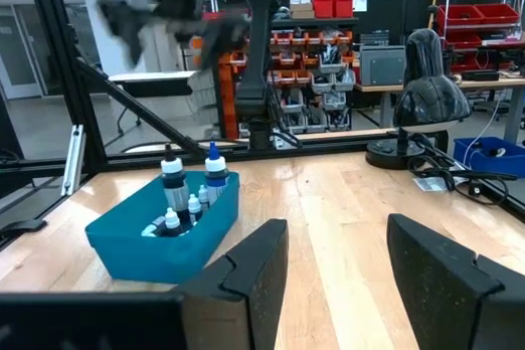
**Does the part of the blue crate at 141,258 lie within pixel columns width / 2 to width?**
No

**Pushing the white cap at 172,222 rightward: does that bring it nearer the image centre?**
Yes

